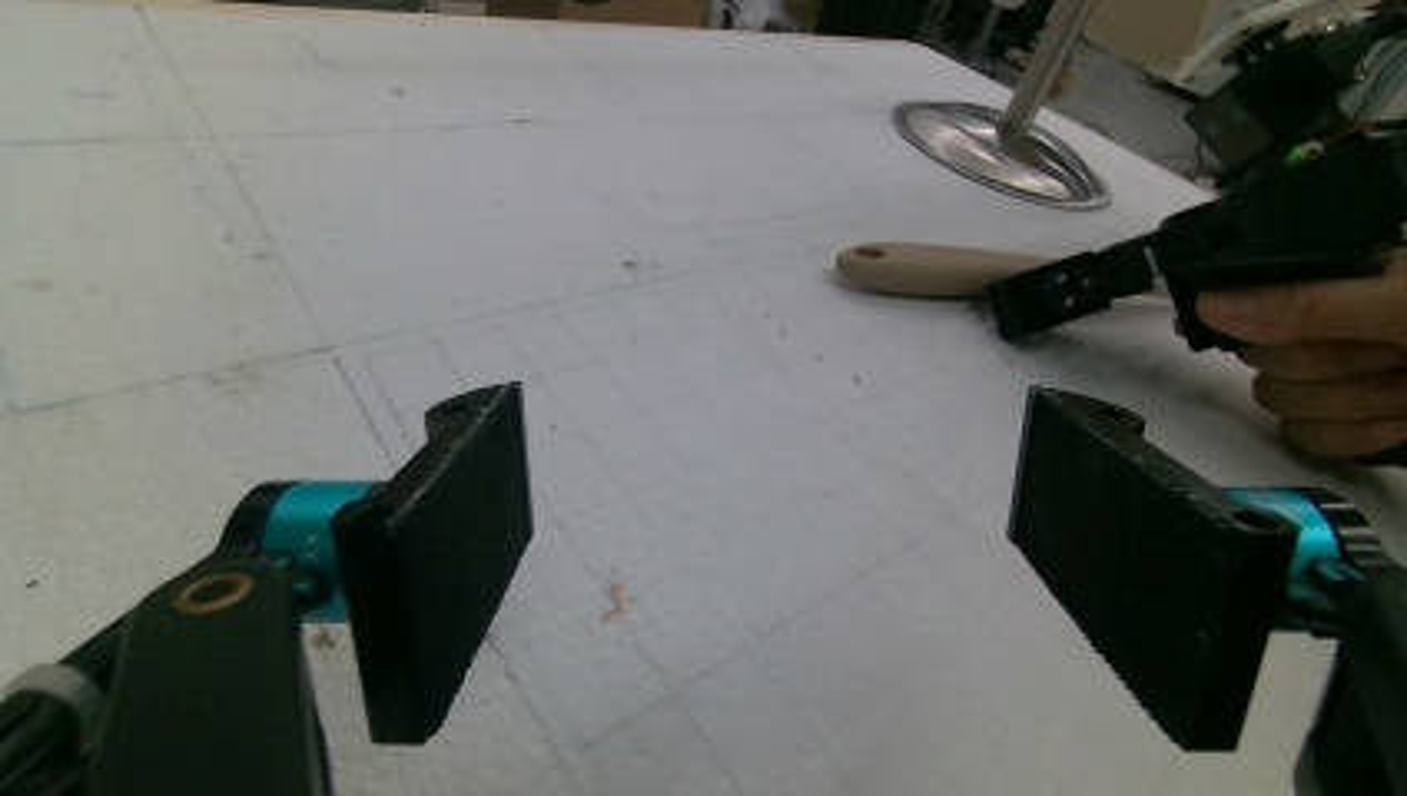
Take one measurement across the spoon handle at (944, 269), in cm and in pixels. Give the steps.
True span: about 2.2 cm
Endpoints: (942, 300), (946, 247)
Apparent span = sqrt((946 - 942)^2 + (300 - 247)^2) = 53 px
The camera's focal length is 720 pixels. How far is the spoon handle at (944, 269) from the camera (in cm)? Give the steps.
Distance = focal length * true span / apparent span = 720 * 2.2 / 53 = 29.9 cm
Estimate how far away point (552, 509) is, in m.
0.175
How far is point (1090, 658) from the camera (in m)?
0.181
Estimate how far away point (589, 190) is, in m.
0.306
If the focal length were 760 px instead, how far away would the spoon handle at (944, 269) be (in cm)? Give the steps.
Distance = focal length * true span / apparent span = 760 * 2.2 / 53 = 31.5 cm
